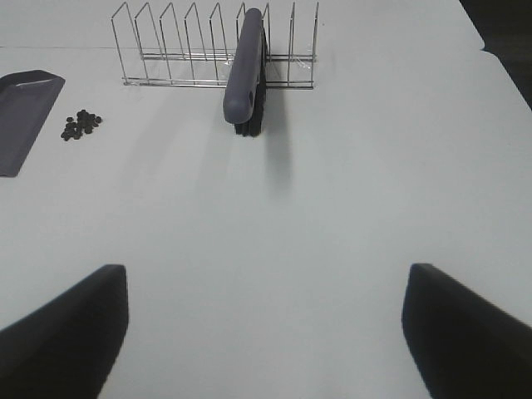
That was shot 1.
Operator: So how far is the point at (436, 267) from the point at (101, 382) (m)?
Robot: About 0.379 meters apart.
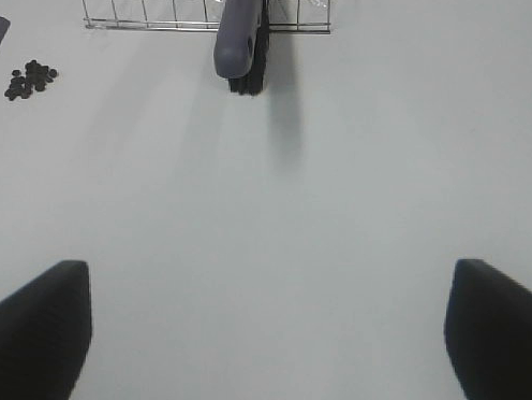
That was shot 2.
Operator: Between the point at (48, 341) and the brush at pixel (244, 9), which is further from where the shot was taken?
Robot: Looks like the brush at pixel (244, 9).
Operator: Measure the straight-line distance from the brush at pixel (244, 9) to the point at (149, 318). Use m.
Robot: Roughly 0.257 meters.
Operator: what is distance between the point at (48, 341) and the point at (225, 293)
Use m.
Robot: I'd say 0.314 meters.
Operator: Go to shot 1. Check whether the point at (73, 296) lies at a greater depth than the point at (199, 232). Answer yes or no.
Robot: No.
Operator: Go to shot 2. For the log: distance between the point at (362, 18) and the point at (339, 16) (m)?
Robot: Close to 0.029 meters.
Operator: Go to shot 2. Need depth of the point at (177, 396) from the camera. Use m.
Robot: Somewhere near 0.366 meters.
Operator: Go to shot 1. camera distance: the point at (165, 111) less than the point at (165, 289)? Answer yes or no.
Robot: No.
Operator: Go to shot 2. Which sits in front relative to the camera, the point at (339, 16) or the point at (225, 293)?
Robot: The point at (225, 293), it seems.
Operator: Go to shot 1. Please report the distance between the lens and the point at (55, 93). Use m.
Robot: 0.643 meters.
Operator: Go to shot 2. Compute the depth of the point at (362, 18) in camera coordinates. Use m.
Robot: Close to 0.642 meters.
